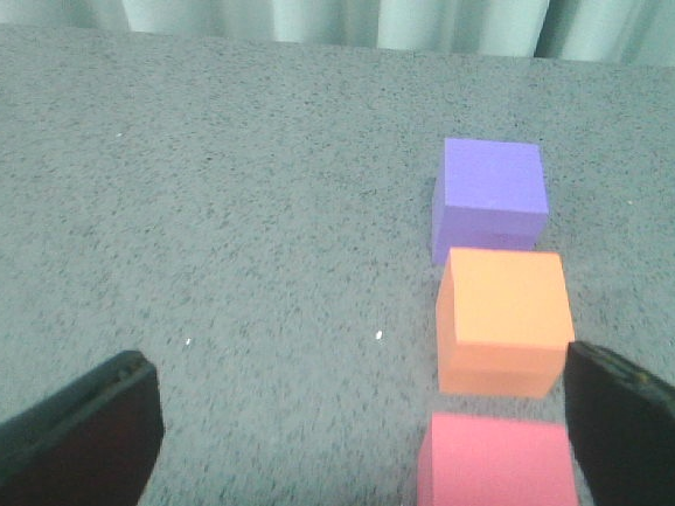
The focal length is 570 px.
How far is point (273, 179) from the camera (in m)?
0.423
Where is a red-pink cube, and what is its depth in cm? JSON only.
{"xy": [500, 484], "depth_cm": 23.6}
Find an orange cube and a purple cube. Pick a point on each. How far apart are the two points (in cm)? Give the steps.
Orange cube: pixel (502, 319), depth ≈ 28.3 cm
Purple cube: pixel (488, 199), depth ≈ 33.7 cm
Offset across the image ≈ 6.5 cm
Depth offset = 33.7 - 28.3 = 5.4 cm
Distance = sqrt(offset across the image^2 + depth offset^2) = sqrt(6.5^2 + 5.4^2) = 8.5 cm
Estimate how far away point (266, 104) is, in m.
0.476
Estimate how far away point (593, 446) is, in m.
0.091
